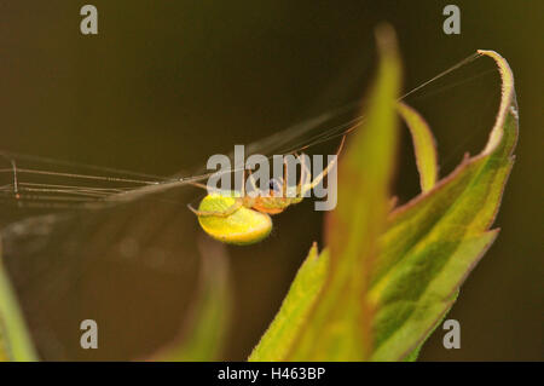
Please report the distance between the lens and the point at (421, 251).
Its depth is about 65 millimeters.
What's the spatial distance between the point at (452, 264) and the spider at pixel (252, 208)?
That's roughly 19 millimeters.
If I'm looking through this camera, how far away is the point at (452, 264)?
I'd say 65 millimeters.
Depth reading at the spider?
It's roughly 78 millimeters from the lens.
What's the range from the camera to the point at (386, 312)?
64 millimeters from the camera.
